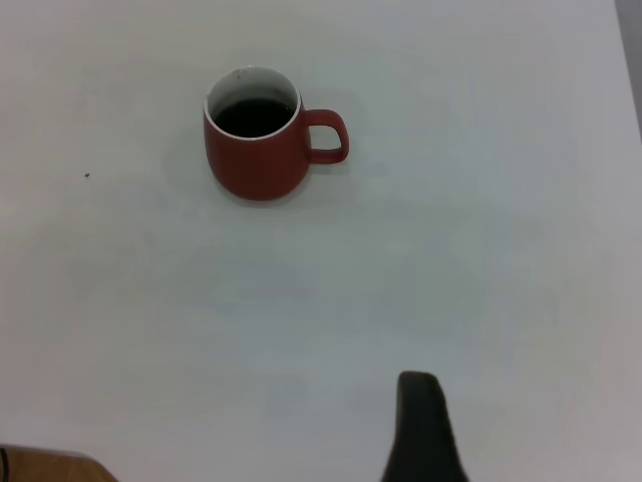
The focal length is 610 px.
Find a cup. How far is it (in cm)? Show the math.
Position in the image: (259, 146)
Edges: (232, 71), (299, 183)
Apparent size = √((299 - 232)² + (183 - 71)²) = 131 px
Actual size ≈ 11.2 cm
Distance from the camera = focal length · actual size / apparent size = 610 · 11.2 / 131 = 52.2 cm
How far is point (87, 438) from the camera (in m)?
0.451
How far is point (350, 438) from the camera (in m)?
0.457
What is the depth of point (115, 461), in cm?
44.3
